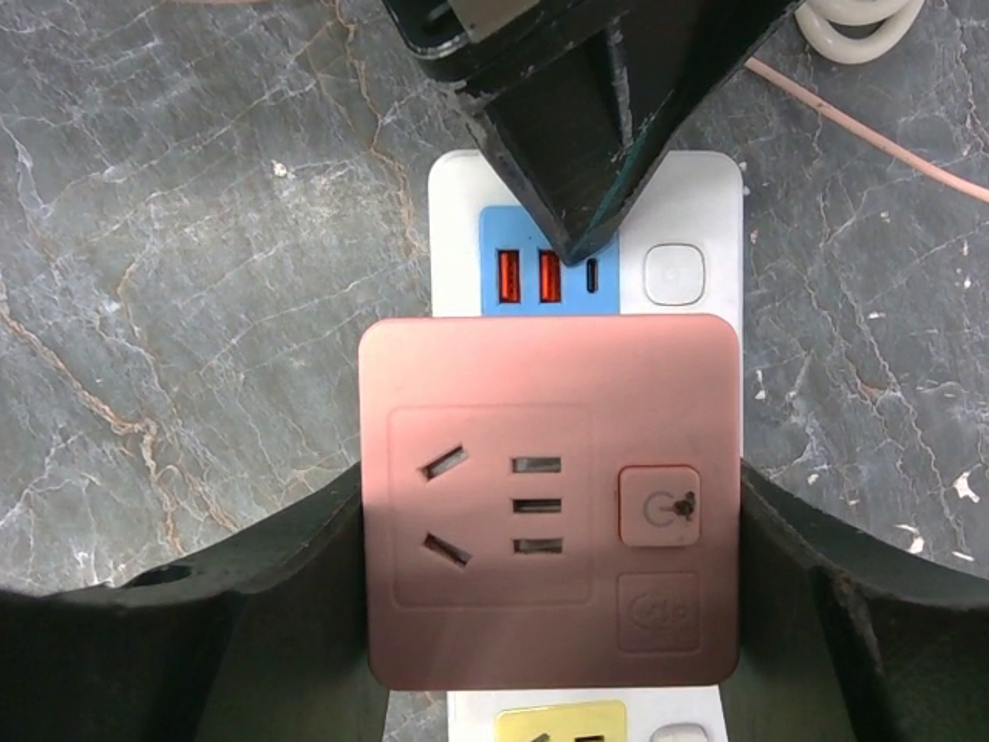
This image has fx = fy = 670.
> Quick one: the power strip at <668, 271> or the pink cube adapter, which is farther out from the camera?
The power strip is the farther one.
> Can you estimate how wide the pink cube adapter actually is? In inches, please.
2.3 inches
